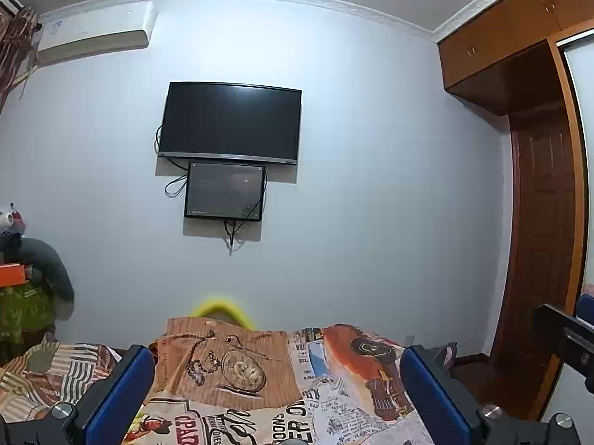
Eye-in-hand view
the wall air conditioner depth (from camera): 1.14 m
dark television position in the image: x=231, y=123
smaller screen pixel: x=224, y=191
